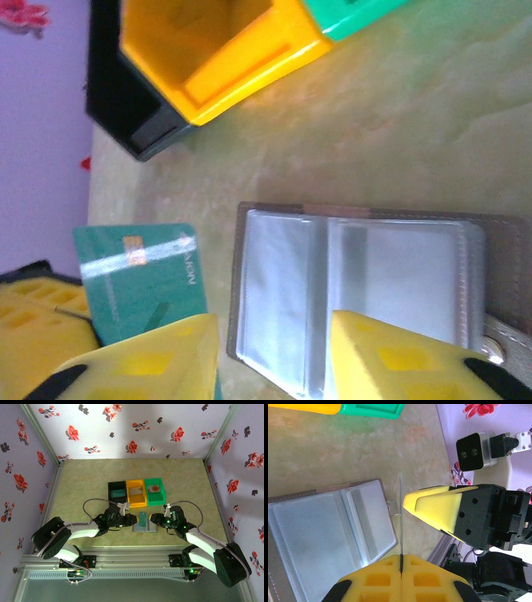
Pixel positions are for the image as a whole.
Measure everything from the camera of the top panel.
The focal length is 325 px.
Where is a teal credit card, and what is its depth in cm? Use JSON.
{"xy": [137, 283], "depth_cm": 11.8}
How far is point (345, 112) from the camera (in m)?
0.164
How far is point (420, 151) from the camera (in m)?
0.133
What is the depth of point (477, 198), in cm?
11.6
